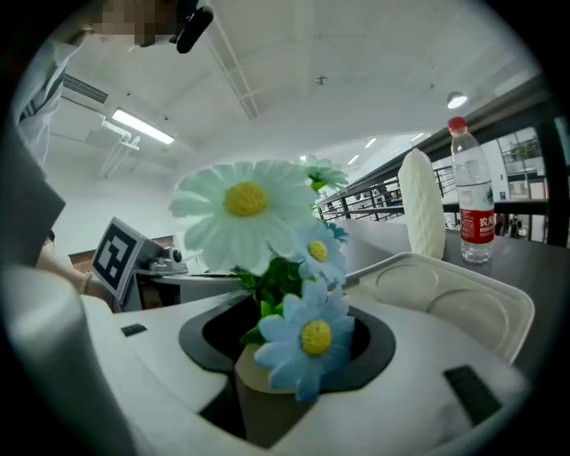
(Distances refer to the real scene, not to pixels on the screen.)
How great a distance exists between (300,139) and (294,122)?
17.52 inches

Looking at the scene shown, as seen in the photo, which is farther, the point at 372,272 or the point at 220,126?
the point at 220,126

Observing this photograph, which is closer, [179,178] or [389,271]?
[389,271]

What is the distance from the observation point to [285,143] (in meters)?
2.793

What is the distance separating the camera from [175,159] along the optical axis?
9.574 feet

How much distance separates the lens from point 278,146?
2817mm

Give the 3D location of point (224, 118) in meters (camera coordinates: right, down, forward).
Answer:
(-1.380, -2.474, 2.473)

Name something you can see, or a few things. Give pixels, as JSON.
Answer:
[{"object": "blue daisy", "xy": [307, 343]}, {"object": "pot", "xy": [267, 401]}]

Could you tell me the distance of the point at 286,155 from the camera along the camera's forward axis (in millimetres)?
2858

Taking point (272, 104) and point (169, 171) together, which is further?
point (169, 171)

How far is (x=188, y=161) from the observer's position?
3020 mm

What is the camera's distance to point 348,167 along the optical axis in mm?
6926

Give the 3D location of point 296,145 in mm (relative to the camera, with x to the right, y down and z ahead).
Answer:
(261, -1827, 2791)

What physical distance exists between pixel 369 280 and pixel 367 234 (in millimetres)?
346

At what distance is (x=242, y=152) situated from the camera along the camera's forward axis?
113.82 inches

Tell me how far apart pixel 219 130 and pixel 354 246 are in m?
3.877

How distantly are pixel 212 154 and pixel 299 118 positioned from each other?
230.1 cm

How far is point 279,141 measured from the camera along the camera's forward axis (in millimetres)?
2785
